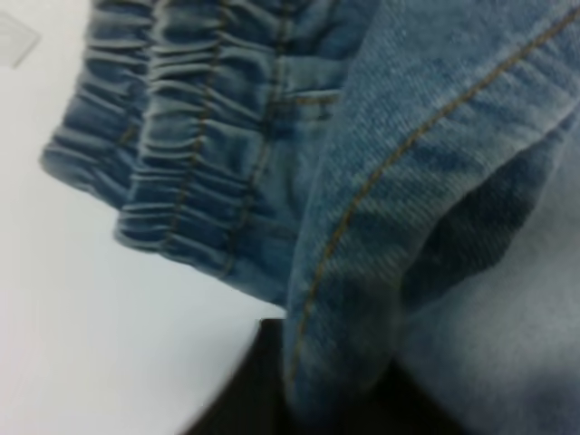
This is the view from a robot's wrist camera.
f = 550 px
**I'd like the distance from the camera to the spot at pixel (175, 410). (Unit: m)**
The depth is 0.262 metres.

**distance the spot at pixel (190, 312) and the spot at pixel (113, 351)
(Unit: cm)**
Somewhere around 3.8 centimetres.

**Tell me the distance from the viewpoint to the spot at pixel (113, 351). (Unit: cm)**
Depth: 24.5 centimetres.

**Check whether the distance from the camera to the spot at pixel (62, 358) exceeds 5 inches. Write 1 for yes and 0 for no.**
1

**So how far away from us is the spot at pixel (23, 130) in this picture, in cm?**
It's 20.5 centimetres away.

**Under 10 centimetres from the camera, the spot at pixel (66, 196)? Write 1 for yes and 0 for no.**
0

